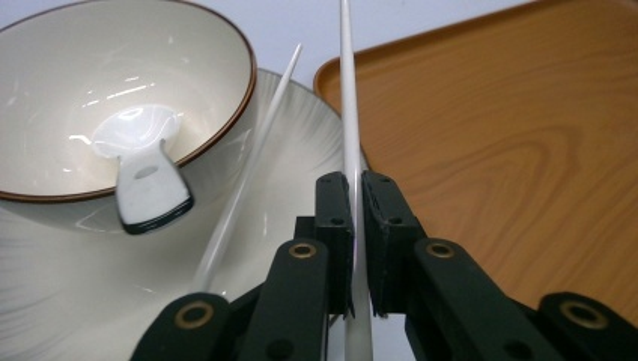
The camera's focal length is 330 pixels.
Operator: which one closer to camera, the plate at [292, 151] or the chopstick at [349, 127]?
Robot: Looks like the chopstick.
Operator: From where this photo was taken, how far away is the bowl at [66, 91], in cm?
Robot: Somewhere near 15.1 cm.
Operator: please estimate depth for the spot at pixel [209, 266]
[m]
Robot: It's 0.153 m away.
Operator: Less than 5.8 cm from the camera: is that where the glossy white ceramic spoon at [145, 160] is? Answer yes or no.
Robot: no
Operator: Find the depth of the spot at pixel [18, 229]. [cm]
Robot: Approximately 15.0 cm.
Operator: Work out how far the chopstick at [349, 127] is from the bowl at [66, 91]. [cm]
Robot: Looks like 13.3 cm.
